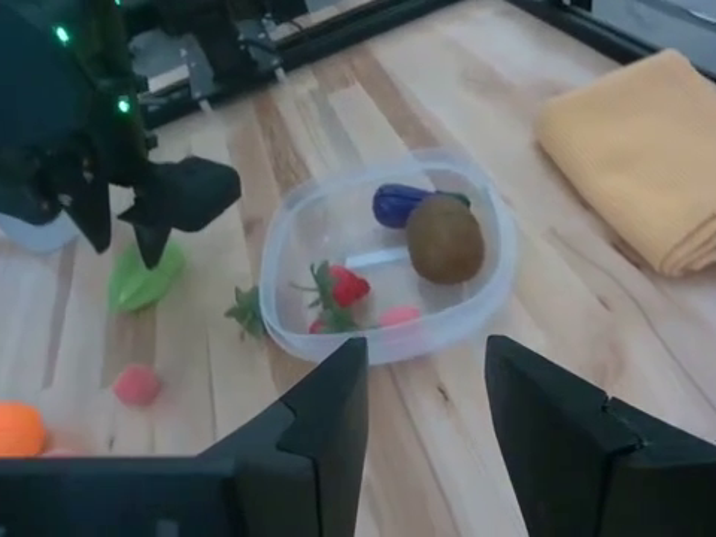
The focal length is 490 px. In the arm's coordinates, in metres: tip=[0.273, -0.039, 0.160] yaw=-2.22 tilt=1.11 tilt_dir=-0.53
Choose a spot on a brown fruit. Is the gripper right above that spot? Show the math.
Brown fruit: at (445, 236)
Spot straight below the gripper: below the picture
Offset right in the picture ~ 0.000 m
Offset up in the picture ~ 0.167 m
Picture right, in the arm's axes = (cos(yaw), sin(yaw)) = (cos(-2.22), sin(-2.22)) = (-0.605, -0.797)
Picture up, in the arm's axes = (-sin(yaw), cos(yaw)) = (0.797, -0.605)
Move = offset right * picture right + offset up * picture up = 0.000 * (-0.605, -0.797) + 0.167 * (0.797, -0.605) = (0.133, -0.101) m
Goal = tip + move = (0.273, -0.039) + (0.133, -0.101) = (0.406, -0.140) m
Distance to move = sqrt(0.133**2 + (-0.101)**2) = 0.167 m
Lined up (within 0.02 m)? 0.167 >= 0.02, so no
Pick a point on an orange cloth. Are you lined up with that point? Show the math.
Orange cloth: at (703, 178)
Spot straight below the gripper: below the picture
Offset right in the picture ~ 0.171 m
Offset up in the picture ~ 0.199 m
Picture right, in the arm's axes = (cos(yaw), sin(yaw)) = (cos(-2.22), sin(-2.22)) = (-0.605, -0.797)
Picture up, in the arm's axes = (-sin(yaw), cos(yaw)) = (0.797, -0.605)
Move = offset right * picture right + offset up * picture up = 0.171 * (-0.605, -0.797) + 0.199 * (0.797, -0.605) = (0.055, -0.257) m
Goal = tip + move = (0.273, -0.039) + (0.055, -0.257) = (0.328, -0.296) m
Distance to move = sqrt(0.055**2 + (-0.257)**2) = 0.263 m
Lined up (within 0.02 m)? 0.263 >= 0.02, so no
